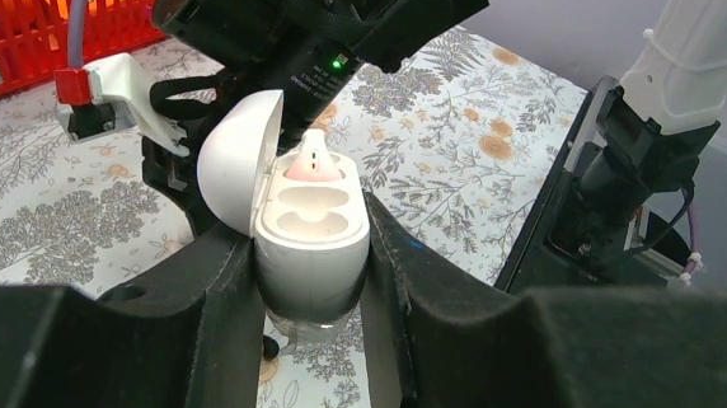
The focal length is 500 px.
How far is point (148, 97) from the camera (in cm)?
29.7
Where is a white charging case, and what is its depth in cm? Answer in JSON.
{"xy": [309, 228], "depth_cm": 10.3}
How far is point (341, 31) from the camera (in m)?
0.263
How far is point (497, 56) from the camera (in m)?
0.728
